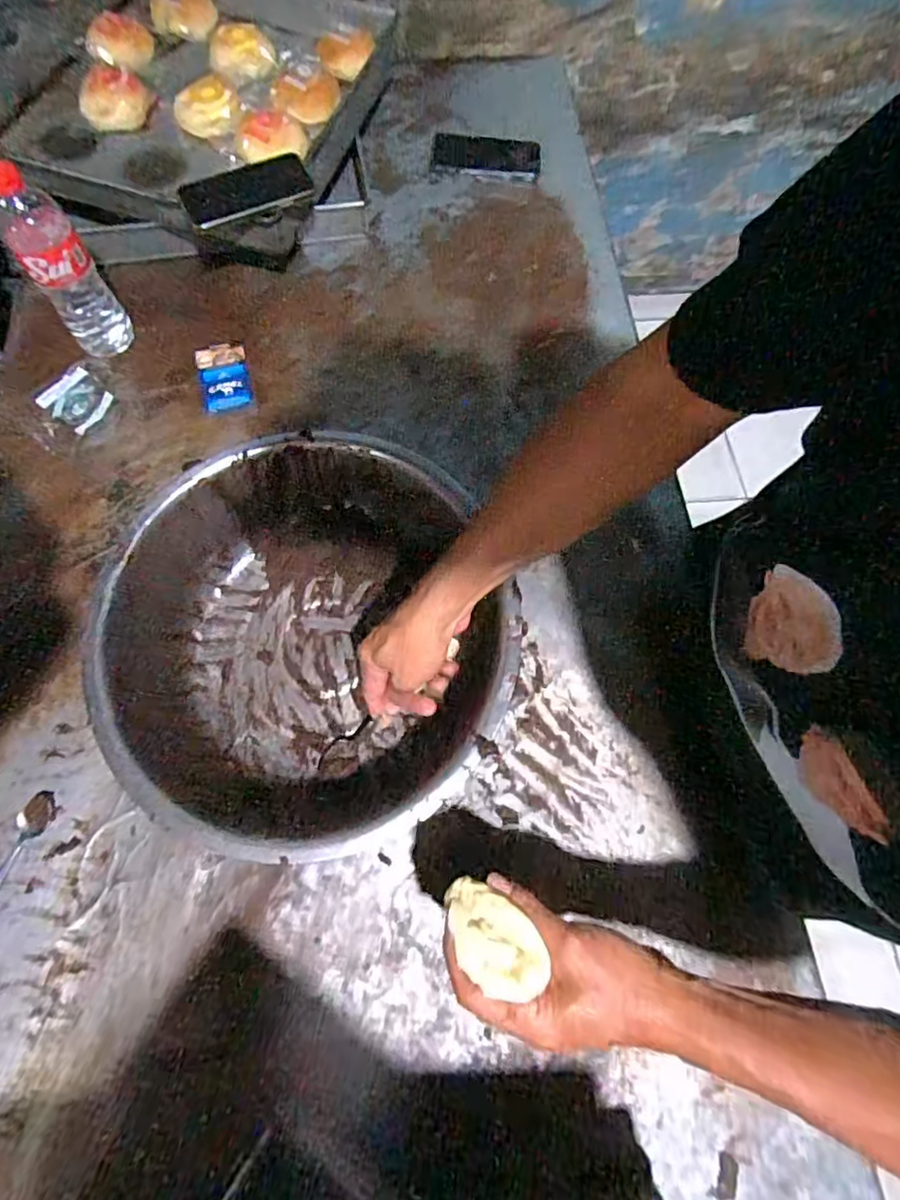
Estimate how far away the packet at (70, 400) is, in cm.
67.2
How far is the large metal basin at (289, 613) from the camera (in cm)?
54.0
